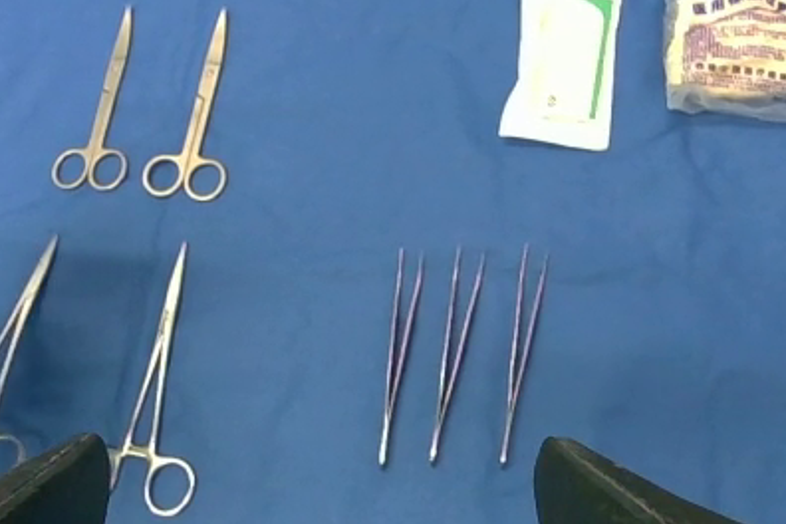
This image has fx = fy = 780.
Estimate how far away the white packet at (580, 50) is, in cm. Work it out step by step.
Real span ≈ 5.3 cm
Edge pixels: (521, 44), (613, 54)
Span in the image = √((613 − 521)² + (54 − 44)²) = 93 px
Depth = focal length × real span / span in the image = 780 × 5.3 / 93 = 44.5 cm
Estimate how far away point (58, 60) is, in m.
0.527
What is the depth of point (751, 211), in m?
0.405
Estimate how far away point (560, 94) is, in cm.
44.4
